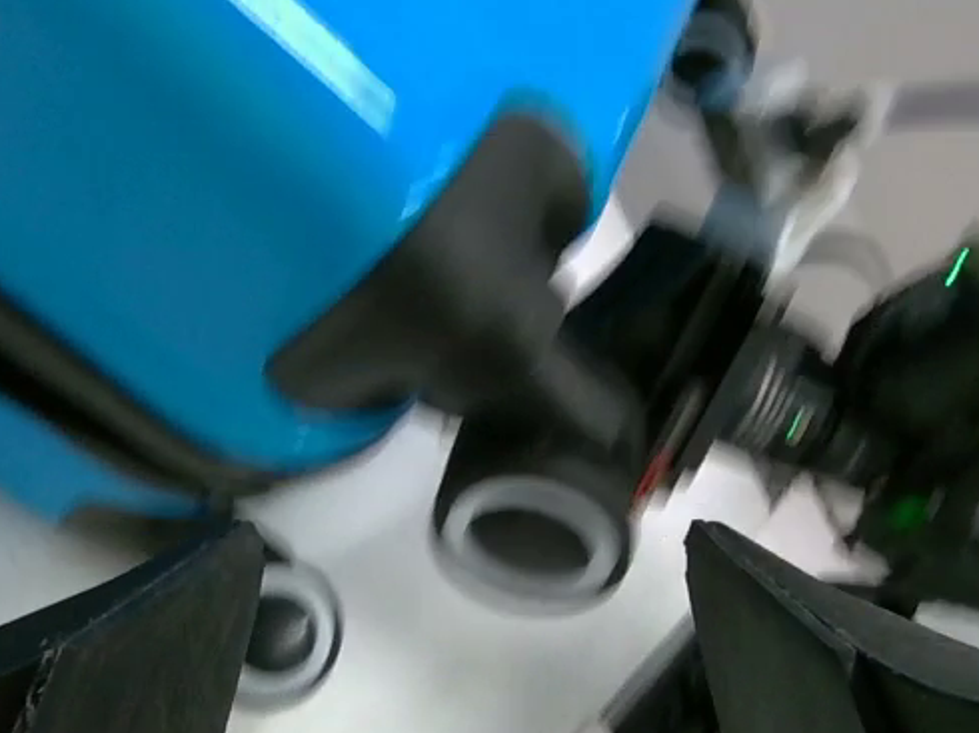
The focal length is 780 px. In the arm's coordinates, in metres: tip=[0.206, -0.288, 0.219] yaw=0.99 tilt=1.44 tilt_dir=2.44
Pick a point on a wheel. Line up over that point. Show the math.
Wheel: pixel (534, 540)
Going straight down, the gripper lands at: (120, 698)
Gap right in the picture ≈ 0.055 m
Gap up in the picture ≈ 0.026 m
Picture right, in the arm's axes = (cos(yaw), sin(yaw)) = (cos(0.99), sin(0.99)) = (0.549, 0.836)
Picture up, in the arm's axes = (-sin(yaw), cos(yaw)) = (-0.836, 0.549)
Move = gap right × picture right + gap up × picture up = 0.055 × (0.549, 0.836) + 0.026 × (-0.836, 0.549) = (0.008, 0.060) m
New position = tip + move = (0.206, -0.288) + (0.008, 0.060) = (0.214, -0.228) m
Distance to move = √(0.008² + 0.060²) = 0.061 m
Lined up to begin with (within 0.02 m)? 0.061 ≥ 0.02, so no
